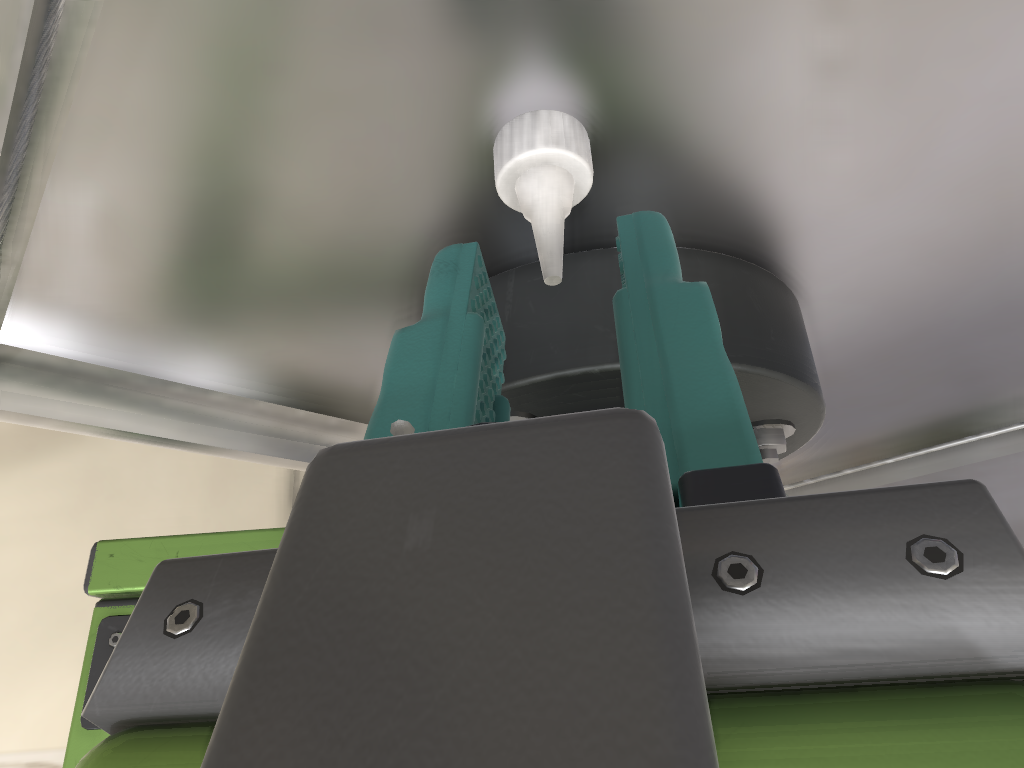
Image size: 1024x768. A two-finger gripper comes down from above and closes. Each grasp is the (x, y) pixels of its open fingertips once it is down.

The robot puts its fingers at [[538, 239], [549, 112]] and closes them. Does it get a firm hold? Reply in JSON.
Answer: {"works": true}

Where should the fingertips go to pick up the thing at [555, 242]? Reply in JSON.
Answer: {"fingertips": [[468, 188], [620, 171]]}

